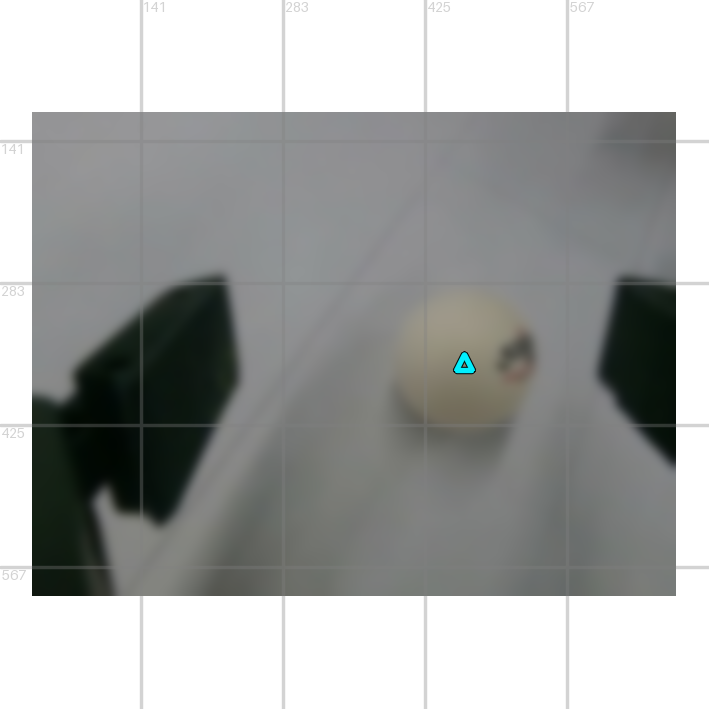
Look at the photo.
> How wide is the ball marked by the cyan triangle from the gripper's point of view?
Approximately 3.8 centimeters
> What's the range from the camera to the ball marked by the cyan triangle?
Approximately 11.8 centimeters
